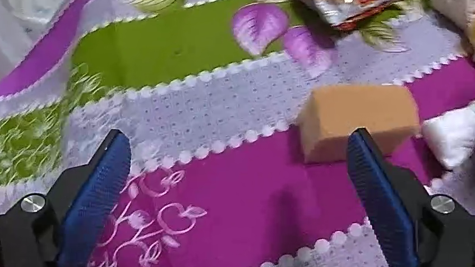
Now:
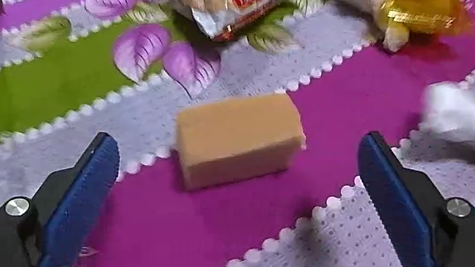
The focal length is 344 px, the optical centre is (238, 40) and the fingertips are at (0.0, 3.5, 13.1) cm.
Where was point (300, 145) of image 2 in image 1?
[414, 134]
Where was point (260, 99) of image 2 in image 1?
[387, 88]
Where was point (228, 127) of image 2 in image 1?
[361, 109]
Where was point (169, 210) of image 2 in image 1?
[281, 180]
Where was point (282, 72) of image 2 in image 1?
[389, 69]
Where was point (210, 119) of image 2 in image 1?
[338, 99]
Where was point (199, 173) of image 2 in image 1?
[322, 147]
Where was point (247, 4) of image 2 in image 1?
[366, 1]
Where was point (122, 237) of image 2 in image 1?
[232, 202]
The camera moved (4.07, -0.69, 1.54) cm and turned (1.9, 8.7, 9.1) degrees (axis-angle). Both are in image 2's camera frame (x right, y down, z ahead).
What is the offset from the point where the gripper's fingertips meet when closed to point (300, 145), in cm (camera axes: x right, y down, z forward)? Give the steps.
In image 1: (414, 134)
Lens distortion: too large to triangulate
Depth by eye ≈ 13.9 cm
Right of the camera ≈ 2.6 cm
Down from the camera ≈ 4.5 cm
From the fingertips = (right, down, depth) − fingertips = (2.6, 4.5, 13.9) − (0.0, 3.5, 13.1) = (2.6, 1.0, 0.8) cm
Would the fingertips close on that exact spot? maybe
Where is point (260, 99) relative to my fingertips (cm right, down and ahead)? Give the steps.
In image 1: (387, 88)
Lens distortion: too large to triangulate
Depth by eye ≈ 14.9 cm
Right of the camera = (x − centre x) × depth / focal length = (260 − 238) × 14.9 / 344 = 1.0 cm
Down from the camera = (y − centre y) × depth / focal length = (99 − 40) × 14.9 / 344 = 2.6 cm
From the fingertips = (right, down, depth) − fingertips = (1.0, 2.6, 14.9) − (0.0, 3.5, 13.1) = (1.0, -0.9, 1.8) cm
Would the fingertips close on that exact spot? no
